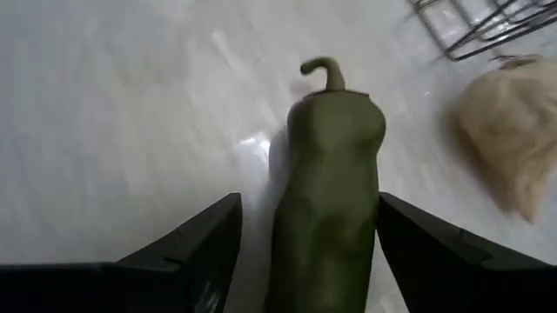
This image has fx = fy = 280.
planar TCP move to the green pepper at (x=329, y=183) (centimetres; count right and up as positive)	[0.5, 1.6]
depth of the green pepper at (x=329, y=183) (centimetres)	9.1
